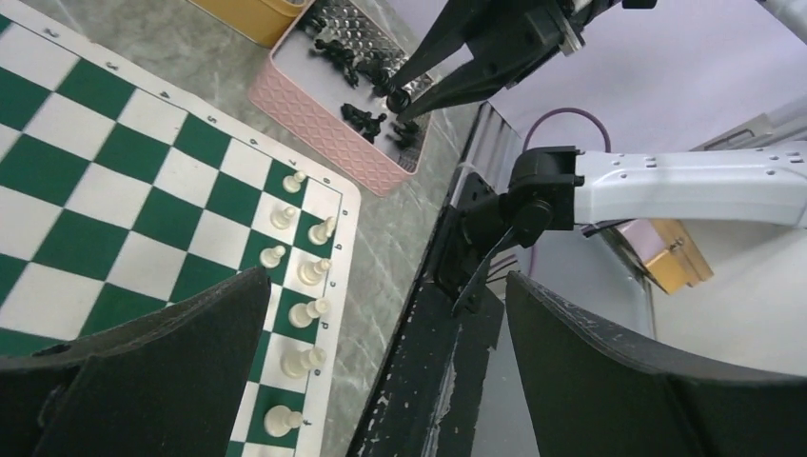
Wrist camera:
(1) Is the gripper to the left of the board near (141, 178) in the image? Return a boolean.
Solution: false
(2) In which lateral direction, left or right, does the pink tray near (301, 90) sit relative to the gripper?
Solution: left
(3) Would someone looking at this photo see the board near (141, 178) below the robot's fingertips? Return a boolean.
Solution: false
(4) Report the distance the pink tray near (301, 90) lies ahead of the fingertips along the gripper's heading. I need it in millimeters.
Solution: 233 millimeters
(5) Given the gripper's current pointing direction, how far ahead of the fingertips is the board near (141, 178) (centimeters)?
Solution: 12.5 centimeters
